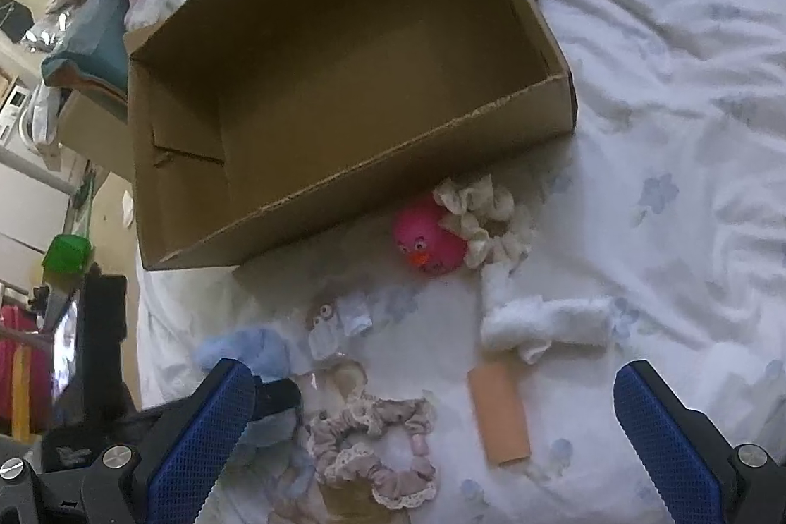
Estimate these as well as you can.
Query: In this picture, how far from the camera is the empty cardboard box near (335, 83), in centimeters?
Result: ~31.2cm.
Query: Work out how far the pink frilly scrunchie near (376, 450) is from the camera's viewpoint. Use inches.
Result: ~8.8in.
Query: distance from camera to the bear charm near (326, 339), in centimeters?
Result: ~25.5cm.
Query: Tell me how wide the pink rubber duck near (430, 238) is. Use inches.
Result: ~1.1in.
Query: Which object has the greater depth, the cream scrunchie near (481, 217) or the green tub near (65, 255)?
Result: The green tub.
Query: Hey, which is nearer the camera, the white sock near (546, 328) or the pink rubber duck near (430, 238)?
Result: The white sock.
